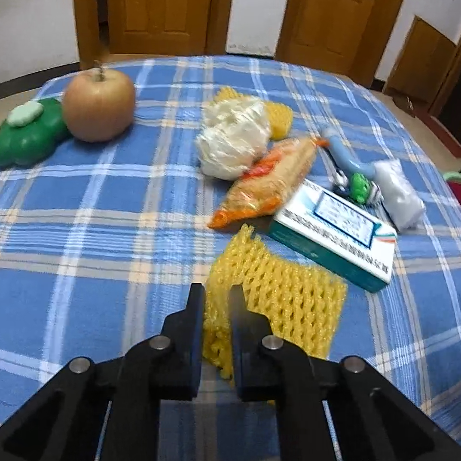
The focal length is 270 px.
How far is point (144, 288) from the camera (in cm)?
14.3
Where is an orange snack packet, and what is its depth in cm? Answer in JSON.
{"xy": [260, 193], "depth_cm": 15.7}
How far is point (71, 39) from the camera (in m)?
1.171
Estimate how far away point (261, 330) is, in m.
0.084
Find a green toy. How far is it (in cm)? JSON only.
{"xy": [33, 130], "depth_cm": 18.2}
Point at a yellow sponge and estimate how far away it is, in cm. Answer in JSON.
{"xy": [303, 299], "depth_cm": 13.0}
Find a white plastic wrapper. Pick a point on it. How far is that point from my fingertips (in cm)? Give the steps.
Where the fingertips would meet: pixel (219, 293), depth: about 13.1 cm
White plastic wrapper: pixel (233, 136), depth: about 16.8 cm
Ahead = object depth - fingertip depth = 16.8 - 13.1 = 3.7 cm
Right of the fingertips: about 1.0 cm
Down from the fingertips: about -9.2 cm
Straight-line distance = sqrt(ahead^2 + right^2 + down^2) = sqrt(3.7^2 + 1.0^2 + (-9.2)^2) = 10.0 cm
